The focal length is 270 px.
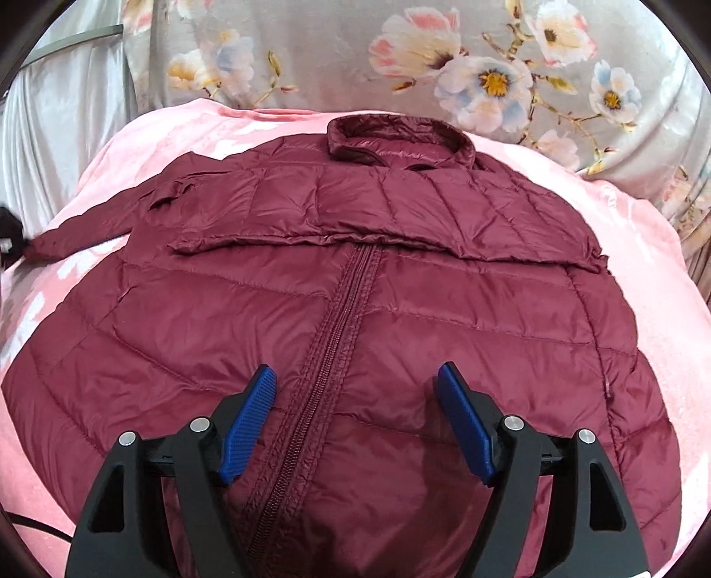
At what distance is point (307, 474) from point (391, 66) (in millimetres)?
629

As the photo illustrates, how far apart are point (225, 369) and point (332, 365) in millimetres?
50

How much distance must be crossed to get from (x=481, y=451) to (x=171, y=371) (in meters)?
0.136

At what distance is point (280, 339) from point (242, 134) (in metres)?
0.536

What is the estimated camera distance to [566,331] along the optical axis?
0.143 metres

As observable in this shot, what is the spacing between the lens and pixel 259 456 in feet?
0.286

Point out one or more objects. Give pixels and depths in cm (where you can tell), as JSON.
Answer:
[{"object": "pink blanket", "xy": [645, 231]}, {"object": "zipper", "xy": [333, 351], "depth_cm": 13.0}, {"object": "jacket", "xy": [356, 311], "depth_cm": 15.1}]

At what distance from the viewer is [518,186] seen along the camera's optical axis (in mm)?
285

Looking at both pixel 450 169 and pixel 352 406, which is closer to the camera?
pixel 352 406

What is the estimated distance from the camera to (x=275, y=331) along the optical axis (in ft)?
0.441

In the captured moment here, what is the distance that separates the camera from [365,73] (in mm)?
434

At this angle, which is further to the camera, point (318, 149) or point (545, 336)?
point (318, 149)

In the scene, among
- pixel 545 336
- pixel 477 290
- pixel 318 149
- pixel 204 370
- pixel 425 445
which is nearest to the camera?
pixel 425 445

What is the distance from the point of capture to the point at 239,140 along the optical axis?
0.452m

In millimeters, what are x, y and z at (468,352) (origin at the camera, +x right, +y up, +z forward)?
(55, -28, 129)

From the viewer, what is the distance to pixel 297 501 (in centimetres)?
7.5

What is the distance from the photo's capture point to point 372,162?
1.125 ft

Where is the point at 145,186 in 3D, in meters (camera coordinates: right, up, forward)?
(-0.317, 0.164, 0.295)
